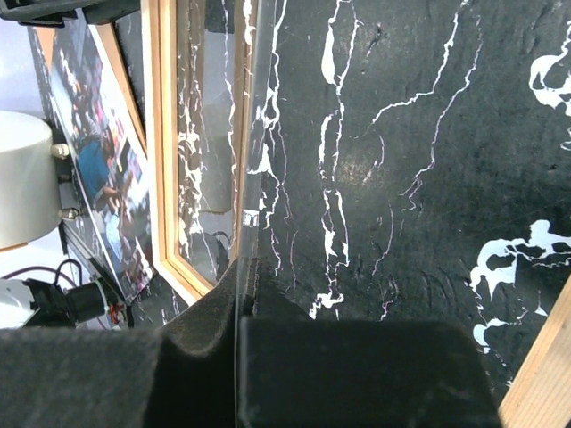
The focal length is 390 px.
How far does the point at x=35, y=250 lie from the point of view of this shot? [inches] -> 33.5 in or so.
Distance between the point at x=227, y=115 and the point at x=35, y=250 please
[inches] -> Roughly 31.2 in.
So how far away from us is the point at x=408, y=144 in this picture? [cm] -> Somewhere near 17.7 cm.
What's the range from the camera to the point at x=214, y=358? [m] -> Estimated at 0.049 m.
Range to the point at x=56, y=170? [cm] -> 68.4 cm from the camera.
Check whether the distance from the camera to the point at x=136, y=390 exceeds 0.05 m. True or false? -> False.
